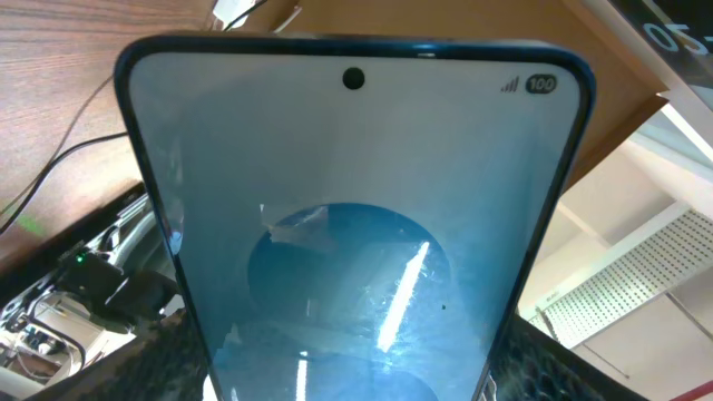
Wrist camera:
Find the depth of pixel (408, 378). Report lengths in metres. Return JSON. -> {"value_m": 0.095}
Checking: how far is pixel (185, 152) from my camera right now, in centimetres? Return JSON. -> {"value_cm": 6.5}
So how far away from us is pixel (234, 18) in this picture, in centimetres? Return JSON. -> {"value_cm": 46.7}
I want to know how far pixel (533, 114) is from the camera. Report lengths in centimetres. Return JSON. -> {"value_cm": 6.1}
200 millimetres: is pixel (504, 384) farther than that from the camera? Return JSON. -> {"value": false}
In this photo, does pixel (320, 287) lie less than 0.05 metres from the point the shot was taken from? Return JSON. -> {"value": false}
